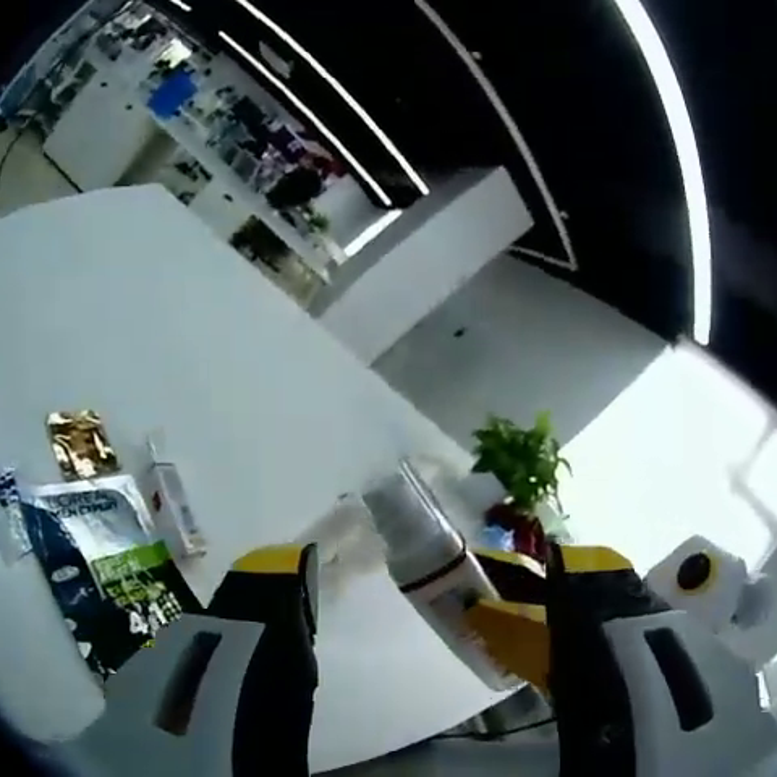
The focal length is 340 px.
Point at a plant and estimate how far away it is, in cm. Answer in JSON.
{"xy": [523, 457], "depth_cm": 105.8}
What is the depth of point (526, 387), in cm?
283.7
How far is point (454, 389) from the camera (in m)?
3.218
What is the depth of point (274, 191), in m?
3.184
